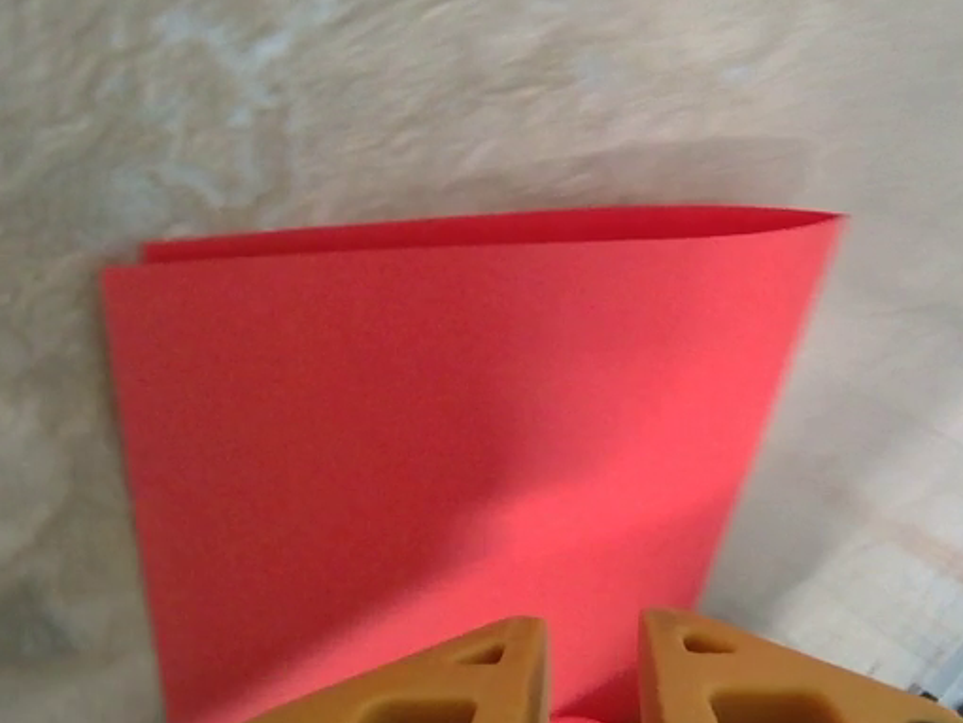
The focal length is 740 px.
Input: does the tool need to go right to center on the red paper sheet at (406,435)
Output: no
